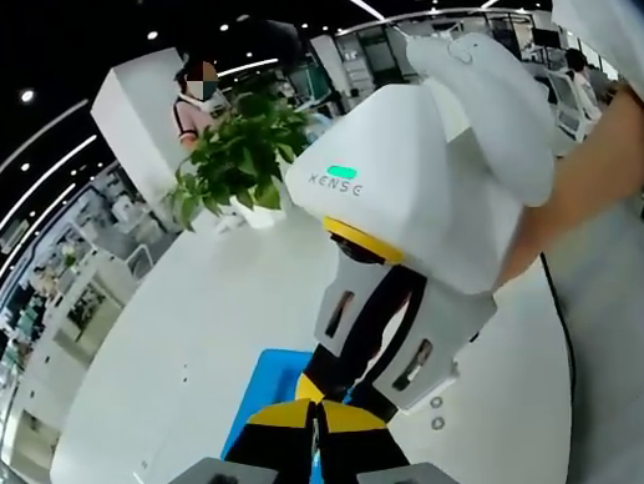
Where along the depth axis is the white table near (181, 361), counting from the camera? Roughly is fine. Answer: 17 inches
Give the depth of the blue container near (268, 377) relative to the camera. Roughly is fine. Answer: 12 inches
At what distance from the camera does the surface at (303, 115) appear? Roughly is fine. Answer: 24 inches
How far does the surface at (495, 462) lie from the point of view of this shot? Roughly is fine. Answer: 6 inches
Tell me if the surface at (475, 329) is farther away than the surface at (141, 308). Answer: no
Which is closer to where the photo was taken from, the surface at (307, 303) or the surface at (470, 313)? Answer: the surface at (470, 313)
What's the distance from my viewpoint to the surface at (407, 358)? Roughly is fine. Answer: 4 inches
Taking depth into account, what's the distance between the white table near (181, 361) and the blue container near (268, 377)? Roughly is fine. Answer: 10 inches
